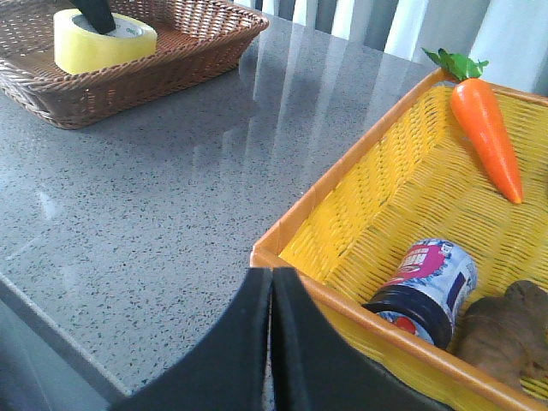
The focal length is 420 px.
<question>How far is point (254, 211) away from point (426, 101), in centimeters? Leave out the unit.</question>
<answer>22.7</answer>
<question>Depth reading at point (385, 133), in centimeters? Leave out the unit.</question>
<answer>36.7</answer>
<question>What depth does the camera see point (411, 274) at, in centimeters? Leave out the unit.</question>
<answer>26.1</answer>
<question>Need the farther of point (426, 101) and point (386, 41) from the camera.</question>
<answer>point (386, 41)</answer>
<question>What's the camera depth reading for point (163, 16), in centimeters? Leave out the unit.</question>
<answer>68.9</answer>
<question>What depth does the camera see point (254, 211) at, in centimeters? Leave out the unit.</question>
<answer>37.5</answer>
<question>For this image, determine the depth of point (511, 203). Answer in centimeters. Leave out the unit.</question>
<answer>41.2</answer>
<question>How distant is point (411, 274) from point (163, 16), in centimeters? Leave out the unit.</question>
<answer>60.6</answer>
